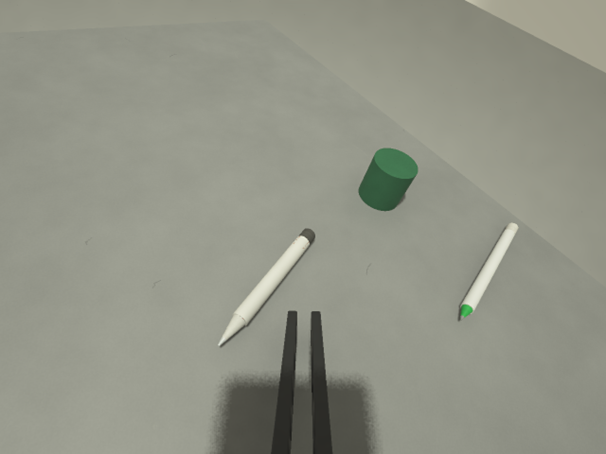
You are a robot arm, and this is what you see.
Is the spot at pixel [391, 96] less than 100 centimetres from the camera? No
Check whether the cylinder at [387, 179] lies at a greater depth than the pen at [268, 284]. Yes
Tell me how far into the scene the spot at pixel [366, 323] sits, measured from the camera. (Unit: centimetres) About 18.5 centimetres
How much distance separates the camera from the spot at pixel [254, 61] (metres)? About 0.352 metres
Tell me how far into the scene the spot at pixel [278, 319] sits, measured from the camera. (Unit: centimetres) About 17.6 centimetres
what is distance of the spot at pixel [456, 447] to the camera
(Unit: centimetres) About 15.4 centimetres
